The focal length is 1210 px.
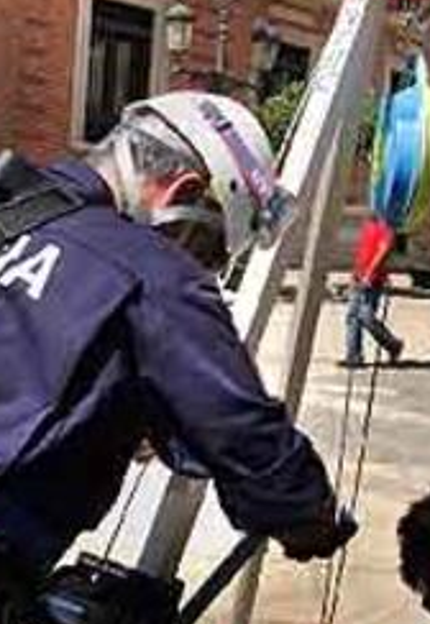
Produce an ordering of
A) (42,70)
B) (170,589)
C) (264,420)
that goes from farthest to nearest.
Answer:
(42,70), (170,589), (264,420)

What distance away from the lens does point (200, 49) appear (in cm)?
2138

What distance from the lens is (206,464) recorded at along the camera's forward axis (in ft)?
5.41

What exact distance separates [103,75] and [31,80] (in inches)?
70.9

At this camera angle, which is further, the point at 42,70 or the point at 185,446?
the point at 42,70

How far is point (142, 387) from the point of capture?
5.37 feet

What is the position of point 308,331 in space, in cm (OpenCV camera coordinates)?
(22, 5, 292)

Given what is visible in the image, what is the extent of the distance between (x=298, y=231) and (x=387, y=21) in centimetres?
68

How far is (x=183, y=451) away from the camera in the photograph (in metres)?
1.68

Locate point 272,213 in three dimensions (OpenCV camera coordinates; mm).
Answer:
(99, -170, 2096)

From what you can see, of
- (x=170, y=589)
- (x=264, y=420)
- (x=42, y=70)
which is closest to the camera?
(x=264, y=420)

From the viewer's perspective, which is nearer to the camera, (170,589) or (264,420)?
(264,420)

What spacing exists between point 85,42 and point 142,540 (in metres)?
17.9

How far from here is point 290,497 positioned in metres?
1.67

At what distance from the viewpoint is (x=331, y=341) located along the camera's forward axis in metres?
12.8

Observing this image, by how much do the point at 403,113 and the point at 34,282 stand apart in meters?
1.29

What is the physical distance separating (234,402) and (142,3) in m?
19.4

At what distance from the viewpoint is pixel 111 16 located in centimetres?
1993

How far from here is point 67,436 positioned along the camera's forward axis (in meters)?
1.59

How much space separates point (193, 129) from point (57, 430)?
0.53 m

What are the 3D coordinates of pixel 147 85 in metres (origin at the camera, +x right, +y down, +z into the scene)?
(-1.16, -3.86, 20.72)

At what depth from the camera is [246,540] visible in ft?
7.44

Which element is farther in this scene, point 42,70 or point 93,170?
point 42,70
